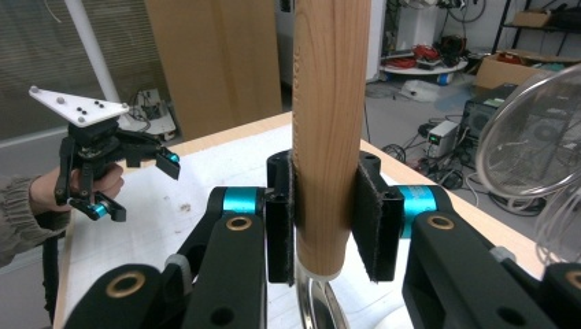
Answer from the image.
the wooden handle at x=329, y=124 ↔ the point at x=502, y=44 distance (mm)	3498
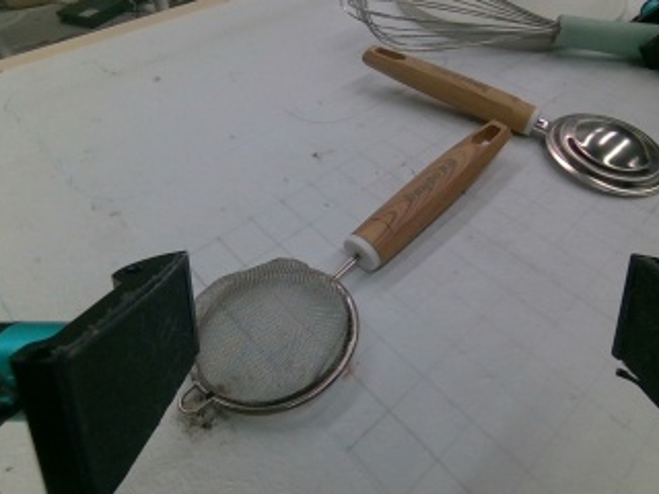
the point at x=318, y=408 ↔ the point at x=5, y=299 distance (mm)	153
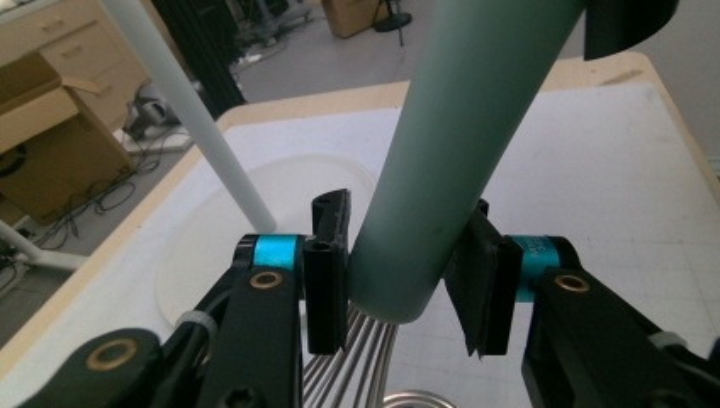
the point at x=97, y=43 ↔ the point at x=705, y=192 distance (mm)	3041
